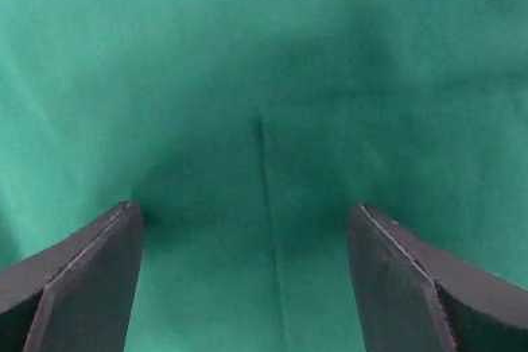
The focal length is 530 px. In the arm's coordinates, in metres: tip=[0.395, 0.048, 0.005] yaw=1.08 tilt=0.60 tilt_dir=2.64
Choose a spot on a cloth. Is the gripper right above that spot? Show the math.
Cloth: pixel (243, 26)
Spot straight below the gripper: (234, 206)
Offset right in the image ≈ 0.002 m
Offset up in the image ≈ 0.049 m
Image right, in the arm's axes = (cos(yaw), sin(yaw)) = (cos(1.08), sin(1.08)) = (0.471, 0.882)
Image up, in the arm's axes = (-sin(yaw), cos(yaw)) = (-0.882, 0.471)
Move = offset right × image right + offset up × image up = 0.002 × (0.471, 0.882) + 0.049 × (-0.882, 0.471) = (-0.042, 0.025) m
Target = tip + move = (0.395, 0.048) + (-0.042, 0.025) = (0.353, 0.073) m
Length of the move = √((-0.042)² + 0.025²) = 0.049 m
Lined up (within 0.02 m)? 0.049 ≥ 0.02, so no
